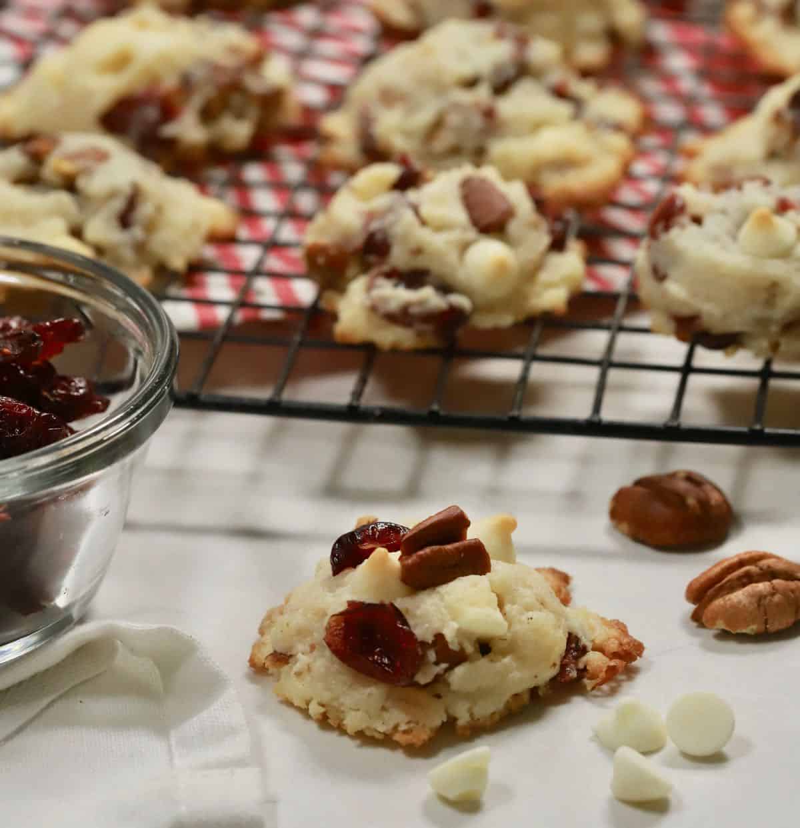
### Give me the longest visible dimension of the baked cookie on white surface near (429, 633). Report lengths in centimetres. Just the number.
5.2

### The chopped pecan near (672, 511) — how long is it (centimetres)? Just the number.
2.0

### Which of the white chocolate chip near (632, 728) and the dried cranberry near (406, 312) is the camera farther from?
dried cranberry

